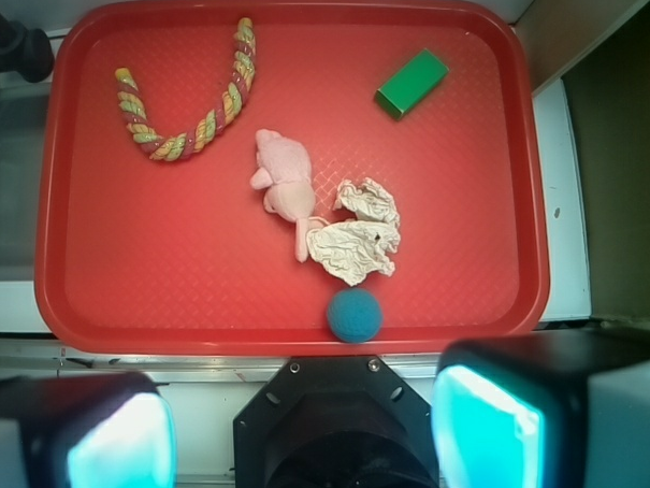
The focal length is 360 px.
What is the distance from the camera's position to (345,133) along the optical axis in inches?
12.02

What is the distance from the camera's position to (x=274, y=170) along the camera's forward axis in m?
0.27

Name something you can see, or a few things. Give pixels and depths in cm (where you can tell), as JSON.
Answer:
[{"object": "striped rope", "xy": [178, 146]}, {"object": "green block", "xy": [410, 82], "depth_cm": 30.5}, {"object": "blue crocheted ball", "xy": [354, 315], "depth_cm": 26.1}, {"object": "pink plush toy", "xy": [286, 181], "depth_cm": 27.3}]

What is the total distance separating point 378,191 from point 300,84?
12.2 cm

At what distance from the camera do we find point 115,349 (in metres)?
0.26

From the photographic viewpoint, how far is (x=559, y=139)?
32.7 centimetres

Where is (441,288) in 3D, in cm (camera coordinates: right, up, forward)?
(9.6, -3.7, 29.7)

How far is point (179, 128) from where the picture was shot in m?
0.30

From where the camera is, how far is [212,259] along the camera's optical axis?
0.28 m

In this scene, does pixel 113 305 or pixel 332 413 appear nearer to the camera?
pixel 332 413

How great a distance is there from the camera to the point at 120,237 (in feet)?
0.92

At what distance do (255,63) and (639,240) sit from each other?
13.63 inches

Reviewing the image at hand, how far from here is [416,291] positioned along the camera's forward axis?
11.60 inches

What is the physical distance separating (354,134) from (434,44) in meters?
0.12

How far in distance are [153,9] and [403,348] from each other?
365 millimetres

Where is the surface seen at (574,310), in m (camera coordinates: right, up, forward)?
(0.221, -0.058, 0.309)

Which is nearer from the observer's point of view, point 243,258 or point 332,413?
point 332,413
